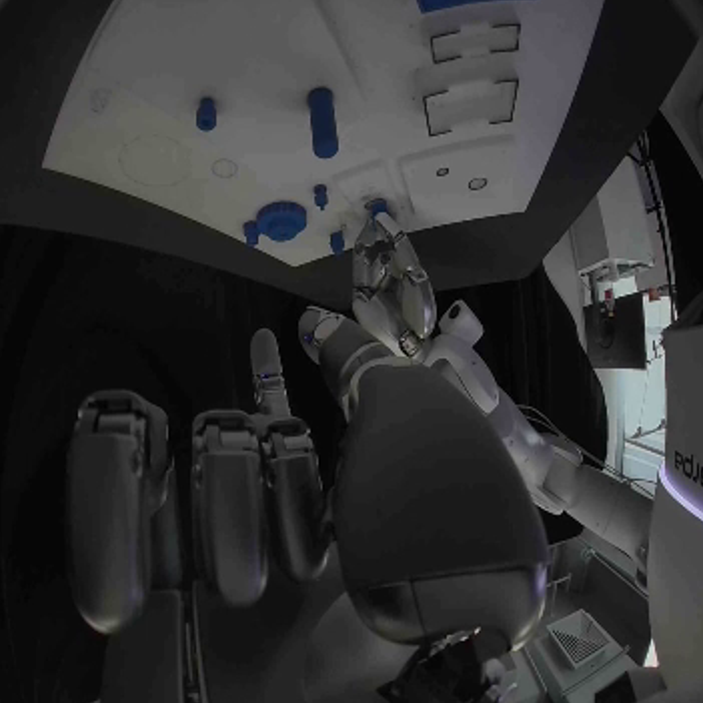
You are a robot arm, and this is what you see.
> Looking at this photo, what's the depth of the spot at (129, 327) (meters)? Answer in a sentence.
The distance between the lens and the spot at (129, 327) is 0.576m.
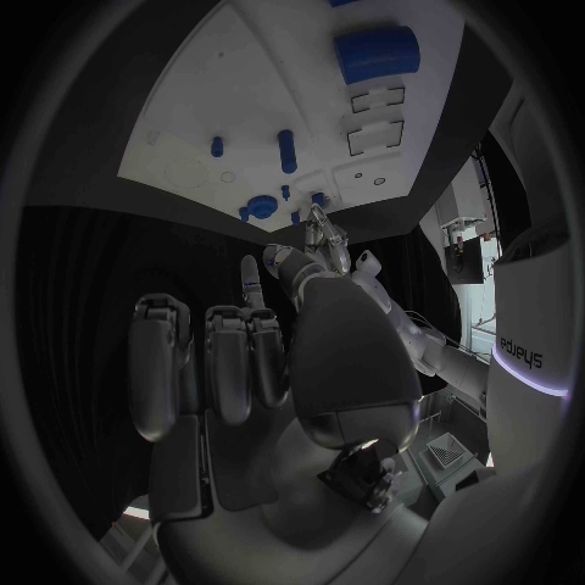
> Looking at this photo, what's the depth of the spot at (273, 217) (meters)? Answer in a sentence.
The distance between the lens and the spot at (273, 217) is 0.386m.
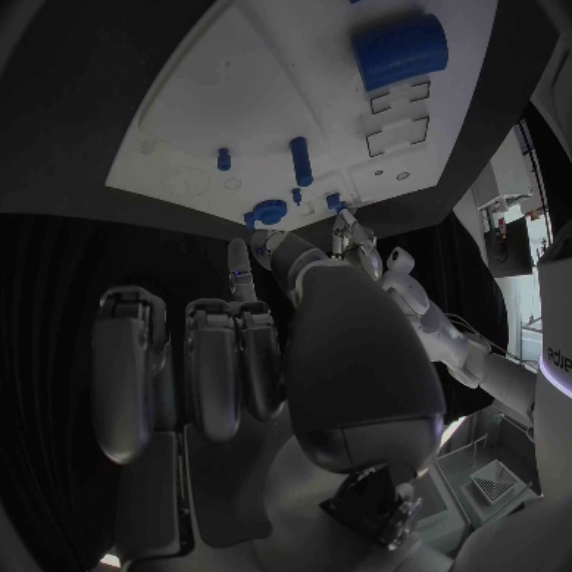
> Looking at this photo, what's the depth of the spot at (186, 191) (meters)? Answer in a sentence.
The distance between the lens and the spot at (186, 191) is 0.236m.
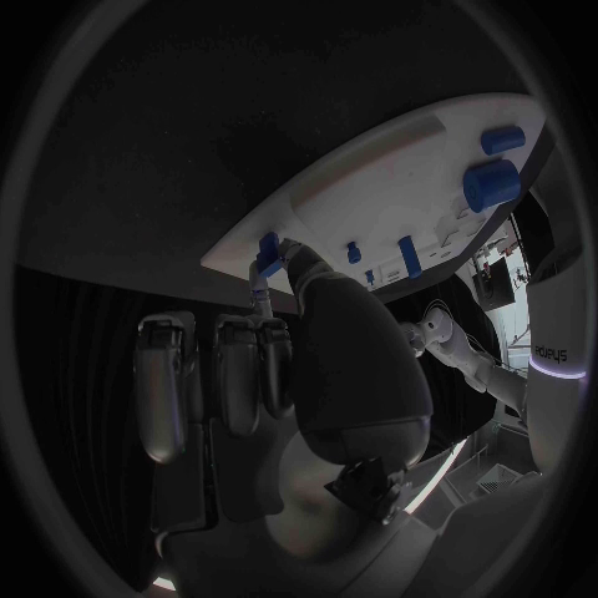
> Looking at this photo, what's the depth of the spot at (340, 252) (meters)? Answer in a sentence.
The distance between the lens and the spot at (340, 252) is 0.170m.
